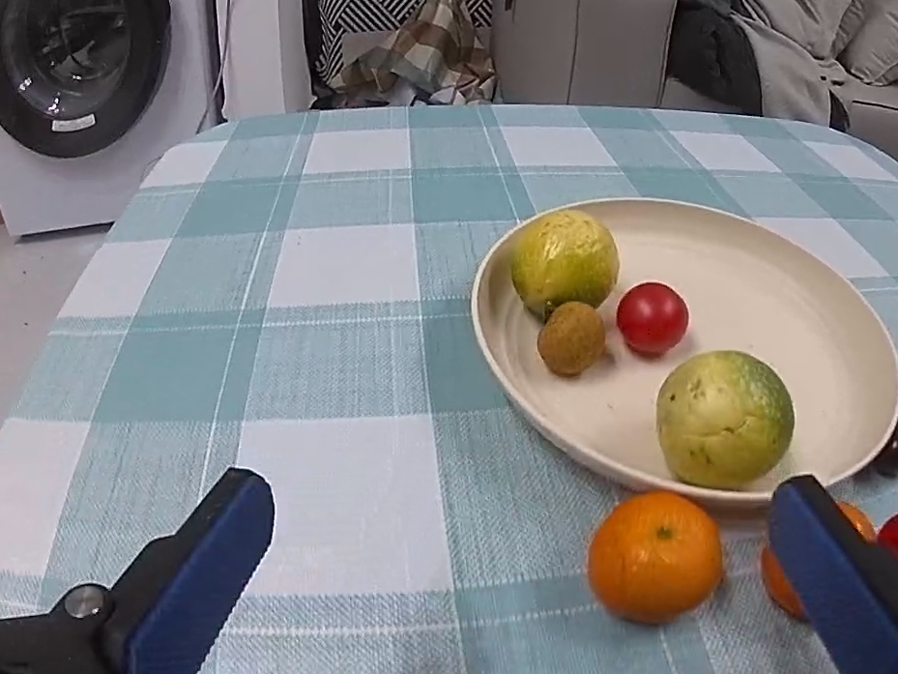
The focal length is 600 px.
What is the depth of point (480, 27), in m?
1.53
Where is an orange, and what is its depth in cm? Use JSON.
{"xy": [656, 558], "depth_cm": 15.1}
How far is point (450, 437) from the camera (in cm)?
22.1
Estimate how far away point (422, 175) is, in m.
0.39
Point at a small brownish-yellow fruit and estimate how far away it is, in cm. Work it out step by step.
Pixel: (570, 344)
Edge pixels: (546, 365), (598, 313)
Apparent size = √((598 - 546)² + (365 - 313)²) = 74 px
Actual size ≈ 2.9 cm
Depth = focal length · actual size / apparent size = 600 · 2.9 / 74 = 23.5 cm
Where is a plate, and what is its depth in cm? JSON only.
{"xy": [753, 287], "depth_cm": 30.6}
